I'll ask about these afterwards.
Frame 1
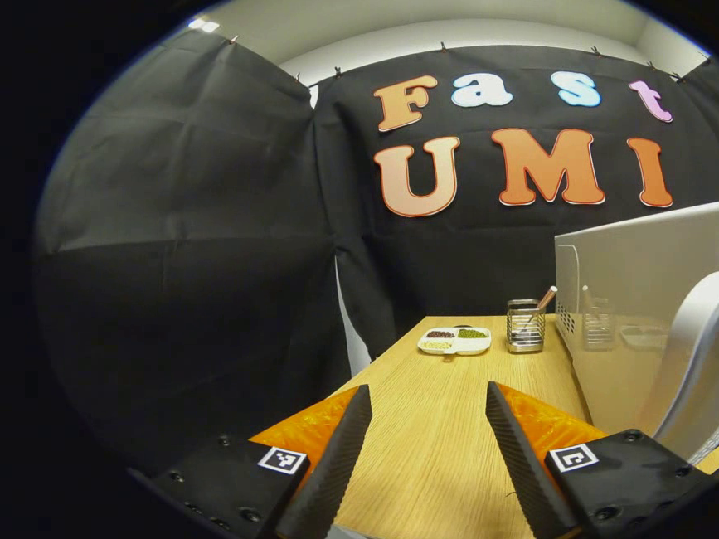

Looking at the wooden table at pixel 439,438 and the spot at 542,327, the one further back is the spot at 542,327.
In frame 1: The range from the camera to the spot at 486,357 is 44.7 centimeters.
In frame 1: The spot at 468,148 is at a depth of 76.3 centimeters.
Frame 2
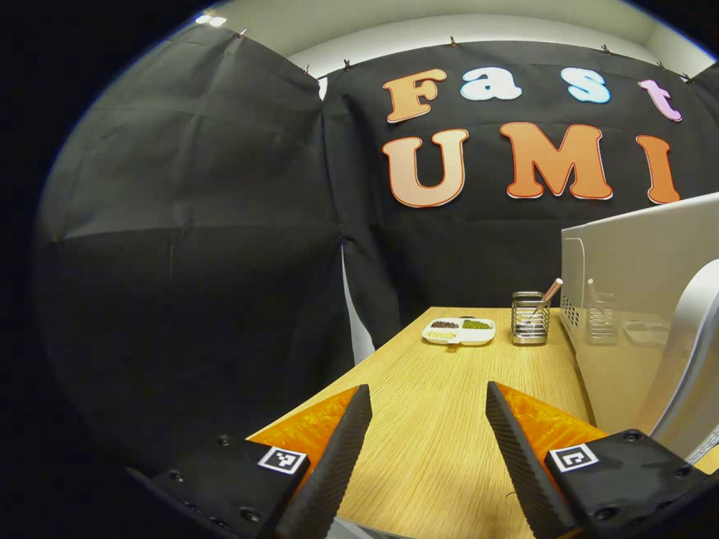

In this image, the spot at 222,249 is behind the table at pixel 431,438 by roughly 40.8 centimeters.
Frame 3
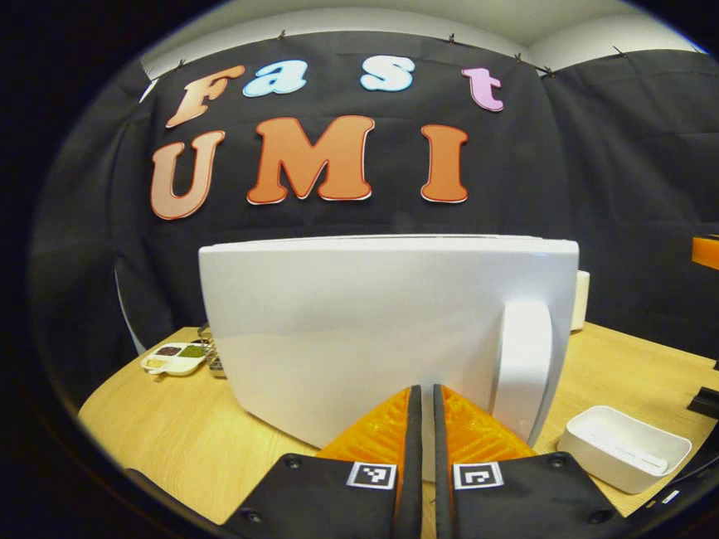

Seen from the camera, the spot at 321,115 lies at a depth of 70.5 centimeters.
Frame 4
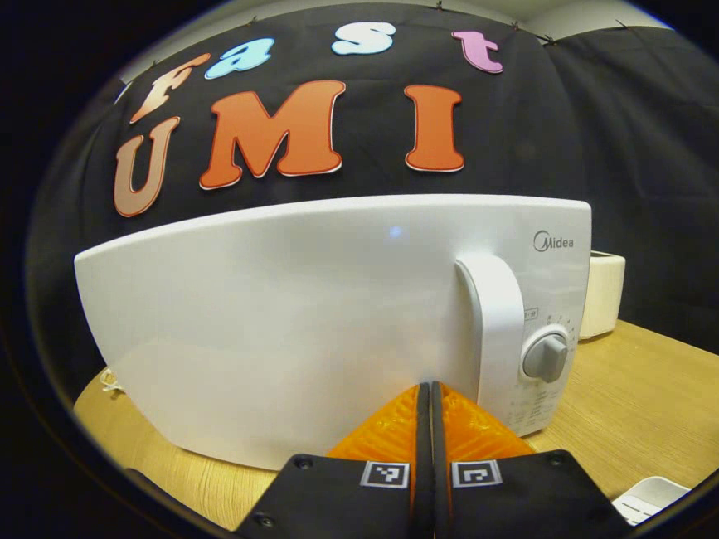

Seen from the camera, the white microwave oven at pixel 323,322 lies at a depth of 12.9 centimeters.
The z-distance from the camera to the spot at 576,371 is 25.2 centimeters.
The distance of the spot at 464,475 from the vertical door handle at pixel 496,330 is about 7.4 centimeters.
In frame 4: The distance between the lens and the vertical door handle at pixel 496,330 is 10.3 centimeters.
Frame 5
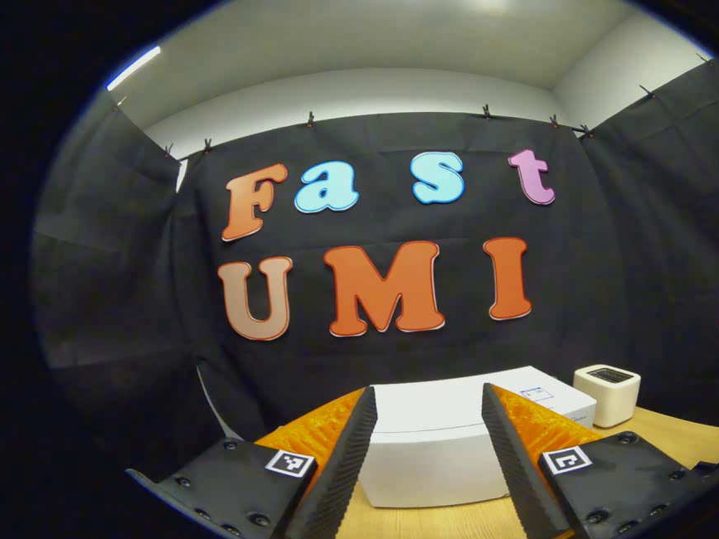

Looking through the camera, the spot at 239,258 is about 90.0 centimeters away.
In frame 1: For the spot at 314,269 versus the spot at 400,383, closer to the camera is the spot at 400,383.
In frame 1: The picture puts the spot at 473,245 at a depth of 80.3 centimeters.
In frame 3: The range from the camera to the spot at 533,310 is 10.4 centimeters.
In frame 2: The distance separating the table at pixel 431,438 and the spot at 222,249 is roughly 64.8 centimeters.
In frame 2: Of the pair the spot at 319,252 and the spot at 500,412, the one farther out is the spot at 319,252.
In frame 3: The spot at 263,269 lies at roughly 18.7 centimeters from the camera.
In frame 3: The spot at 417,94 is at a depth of 71.6 centimeters.
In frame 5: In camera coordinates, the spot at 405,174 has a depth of 88.6 centimeters.
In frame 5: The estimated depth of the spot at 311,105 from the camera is 140.7 centimeters.
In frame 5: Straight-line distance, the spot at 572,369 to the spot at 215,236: 138.9 centimeters.
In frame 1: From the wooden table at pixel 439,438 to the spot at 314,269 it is 77.5 centimeters.
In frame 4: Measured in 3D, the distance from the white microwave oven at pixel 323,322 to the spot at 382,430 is 6.4 centimeters.
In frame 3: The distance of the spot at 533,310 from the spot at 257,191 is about 78.5 centimeters.
